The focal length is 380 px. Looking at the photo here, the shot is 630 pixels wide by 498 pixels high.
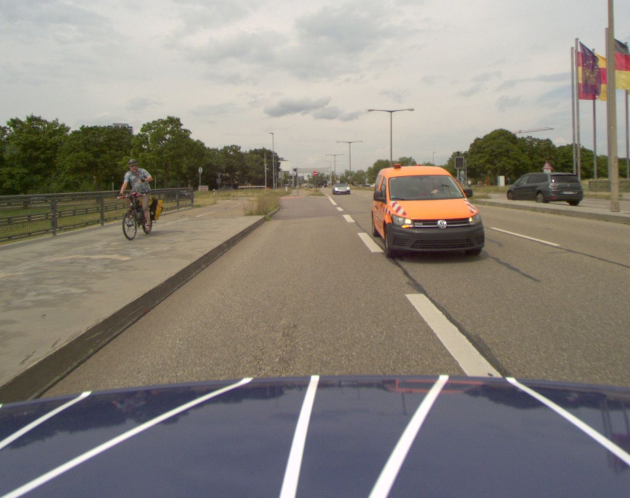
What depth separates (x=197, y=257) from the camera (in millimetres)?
7825

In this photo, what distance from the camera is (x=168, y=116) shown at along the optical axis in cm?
4652

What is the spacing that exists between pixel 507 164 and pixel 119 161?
220 ft

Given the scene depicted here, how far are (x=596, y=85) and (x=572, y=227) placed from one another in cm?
4827

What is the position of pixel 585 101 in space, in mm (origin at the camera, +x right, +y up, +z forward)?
(37103, 20026, 49308)

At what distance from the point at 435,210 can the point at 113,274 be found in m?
6.48

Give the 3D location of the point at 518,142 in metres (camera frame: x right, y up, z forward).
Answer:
(42.38, 21.95, 76.25)

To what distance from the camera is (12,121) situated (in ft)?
163

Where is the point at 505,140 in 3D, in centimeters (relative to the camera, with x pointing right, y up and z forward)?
(3849, 2184, 7425)

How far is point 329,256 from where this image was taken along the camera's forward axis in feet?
30.5

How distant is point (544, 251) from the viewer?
882 centimetres

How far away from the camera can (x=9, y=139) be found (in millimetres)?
49544

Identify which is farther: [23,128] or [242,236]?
[23,128]

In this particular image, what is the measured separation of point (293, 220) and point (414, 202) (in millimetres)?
7446

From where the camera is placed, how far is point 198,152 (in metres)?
47.6

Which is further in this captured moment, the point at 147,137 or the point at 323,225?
the point at 147,137

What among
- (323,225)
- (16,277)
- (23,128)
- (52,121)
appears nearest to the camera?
(16,277)

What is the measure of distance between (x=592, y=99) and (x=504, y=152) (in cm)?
2249

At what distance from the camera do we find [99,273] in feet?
21.6

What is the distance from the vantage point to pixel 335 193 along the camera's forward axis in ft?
148

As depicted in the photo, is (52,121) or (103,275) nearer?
(103,275)

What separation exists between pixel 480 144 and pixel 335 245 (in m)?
75.6

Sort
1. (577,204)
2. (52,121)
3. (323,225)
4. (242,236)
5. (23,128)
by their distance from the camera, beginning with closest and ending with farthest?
(242,236) → (323,225) → (577,204) → (23,128) → (52,121)
